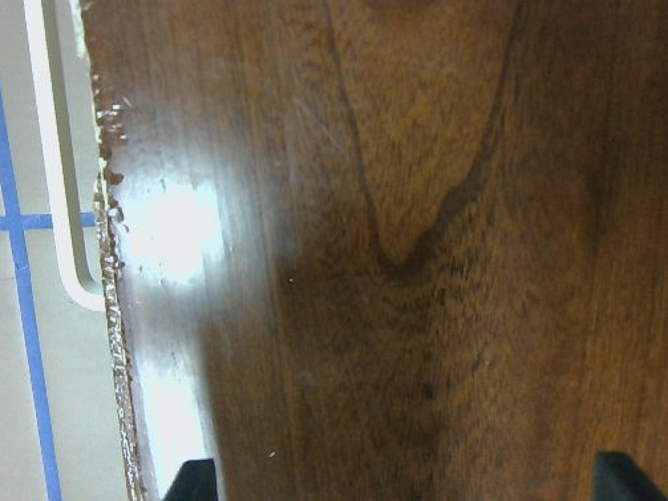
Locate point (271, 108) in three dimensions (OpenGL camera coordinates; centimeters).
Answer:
(-2.1, 4.7, -20.4)

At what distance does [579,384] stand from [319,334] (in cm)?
9.9

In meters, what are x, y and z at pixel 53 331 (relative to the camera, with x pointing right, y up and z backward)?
(-0.197, -0.057, -0.439)

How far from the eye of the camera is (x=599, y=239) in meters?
0.215

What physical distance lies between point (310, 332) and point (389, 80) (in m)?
0.092

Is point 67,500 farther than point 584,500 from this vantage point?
Yes

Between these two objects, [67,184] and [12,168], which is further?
[12,168]

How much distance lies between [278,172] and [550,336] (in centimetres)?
11.4

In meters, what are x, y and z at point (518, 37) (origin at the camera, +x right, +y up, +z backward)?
(0.061, 0.070, -0.200)

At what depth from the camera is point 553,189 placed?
8.31 inches

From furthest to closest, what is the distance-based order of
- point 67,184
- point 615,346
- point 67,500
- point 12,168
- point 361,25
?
point 67,500
point 12,168
point 67,184
point 615,346
point 361,25

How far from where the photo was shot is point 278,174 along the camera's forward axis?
0.209m

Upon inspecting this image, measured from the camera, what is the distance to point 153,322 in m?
0.219

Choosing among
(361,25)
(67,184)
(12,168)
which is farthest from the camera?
(12,168)

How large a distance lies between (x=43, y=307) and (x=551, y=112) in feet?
1.211

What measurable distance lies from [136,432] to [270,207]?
0.097 m

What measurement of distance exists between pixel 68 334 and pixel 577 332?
0.352 meters

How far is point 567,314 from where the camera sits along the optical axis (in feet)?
0.724

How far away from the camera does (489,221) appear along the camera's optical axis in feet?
0.699

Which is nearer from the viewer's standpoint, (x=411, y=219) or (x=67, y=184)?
(x=411, y=219)

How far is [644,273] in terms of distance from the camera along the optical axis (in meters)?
0.218

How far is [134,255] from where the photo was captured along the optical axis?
8.43 inches

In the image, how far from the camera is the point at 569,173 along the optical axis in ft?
0.689
